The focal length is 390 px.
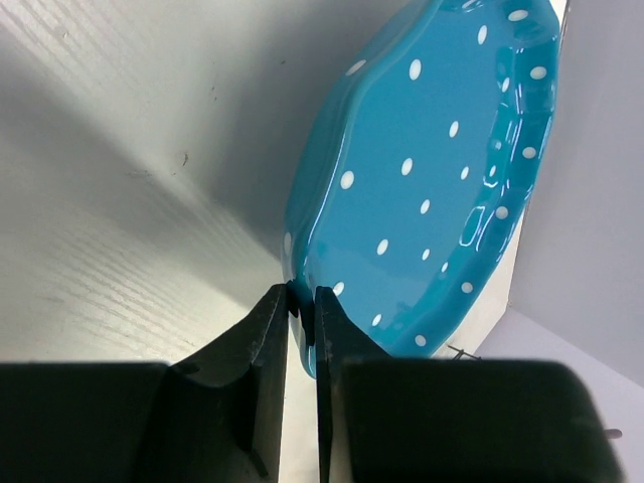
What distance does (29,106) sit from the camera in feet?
0.342

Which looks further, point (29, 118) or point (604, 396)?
point (604, 396)

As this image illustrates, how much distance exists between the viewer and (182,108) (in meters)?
0.134

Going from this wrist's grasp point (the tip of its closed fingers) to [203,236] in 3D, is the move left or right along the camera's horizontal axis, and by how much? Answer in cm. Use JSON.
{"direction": "left", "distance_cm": 4.4}

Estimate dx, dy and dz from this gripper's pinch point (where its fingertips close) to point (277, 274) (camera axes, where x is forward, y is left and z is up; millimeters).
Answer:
(71, 17, 2)

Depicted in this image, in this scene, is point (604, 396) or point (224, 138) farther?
point (604, 396)

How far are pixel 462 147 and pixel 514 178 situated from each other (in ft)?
0.197

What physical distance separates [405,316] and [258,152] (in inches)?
5.75

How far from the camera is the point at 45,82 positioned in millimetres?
104

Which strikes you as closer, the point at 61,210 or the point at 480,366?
the point at 480,366

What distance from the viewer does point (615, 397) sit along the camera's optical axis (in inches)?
33.22

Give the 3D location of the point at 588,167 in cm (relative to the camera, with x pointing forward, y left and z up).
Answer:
(47.7, -33.1, 9.9)

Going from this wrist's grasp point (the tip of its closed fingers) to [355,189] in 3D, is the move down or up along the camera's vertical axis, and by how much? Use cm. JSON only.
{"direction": "up", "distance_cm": 4.2}

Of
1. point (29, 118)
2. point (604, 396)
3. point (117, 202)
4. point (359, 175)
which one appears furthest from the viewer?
point (604, 396)

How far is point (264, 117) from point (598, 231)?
57.8cm

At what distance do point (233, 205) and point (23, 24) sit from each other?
0.303 feet

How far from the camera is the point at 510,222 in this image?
264 millimetres

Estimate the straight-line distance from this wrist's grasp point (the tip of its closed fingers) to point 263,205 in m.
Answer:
0.056

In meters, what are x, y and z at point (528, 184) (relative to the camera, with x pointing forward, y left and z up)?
(0.254, -0.137, 0.041)

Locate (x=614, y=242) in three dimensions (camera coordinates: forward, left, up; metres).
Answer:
(0.546, -0.416, 0.008)

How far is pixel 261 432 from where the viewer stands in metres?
0.075

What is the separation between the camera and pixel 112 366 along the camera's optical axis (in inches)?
1.32

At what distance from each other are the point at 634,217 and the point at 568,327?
1.496 feet

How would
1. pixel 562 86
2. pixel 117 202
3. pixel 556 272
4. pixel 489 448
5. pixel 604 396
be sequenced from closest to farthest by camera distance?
pixel 489 448 < pixel 117 202 < pixel 562 86 < pixel 556 272 < pixel 604 396

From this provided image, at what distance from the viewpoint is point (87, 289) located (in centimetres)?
14.3

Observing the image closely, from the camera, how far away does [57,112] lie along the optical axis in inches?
4.30

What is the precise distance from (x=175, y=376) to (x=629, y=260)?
0.688 m
